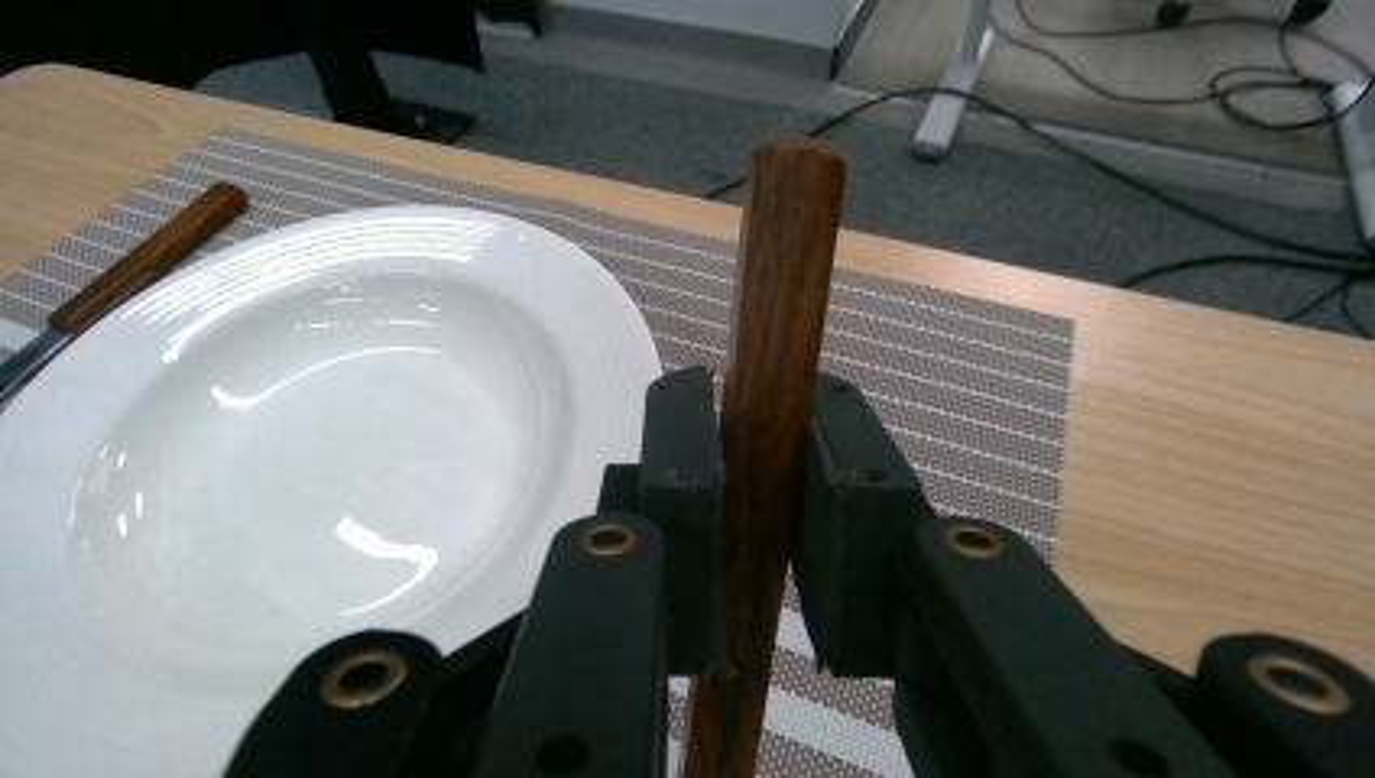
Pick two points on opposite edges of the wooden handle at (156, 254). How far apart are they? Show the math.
Real size ≈ 9.7 cm
Edges: (62, 330), (239, 189)
Size in pixels = √((239 - 62)² + (330 - 189)²) = 226 px
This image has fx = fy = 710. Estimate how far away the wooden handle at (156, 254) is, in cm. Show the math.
Distance = focal length × real size / size in pixels = 710 × 9.7 / 226 = 30.5 cm
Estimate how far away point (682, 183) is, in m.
1.408
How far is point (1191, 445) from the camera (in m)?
0.240
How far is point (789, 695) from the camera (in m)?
0.196
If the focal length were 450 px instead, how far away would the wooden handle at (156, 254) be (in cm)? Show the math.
Distance = focal length × real size / size in pixels = 450 × 9.7 / 226 = 19.3 cm
